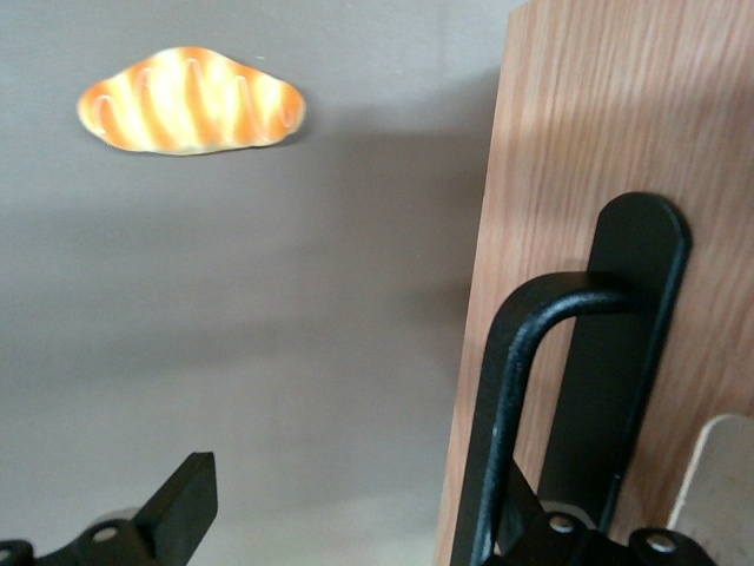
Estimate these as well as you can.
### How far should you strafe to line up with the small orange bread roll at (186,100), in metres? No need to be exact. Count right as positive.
-0.10

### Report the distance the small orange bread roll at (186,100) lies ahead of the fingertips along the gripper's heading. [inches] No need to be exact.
5

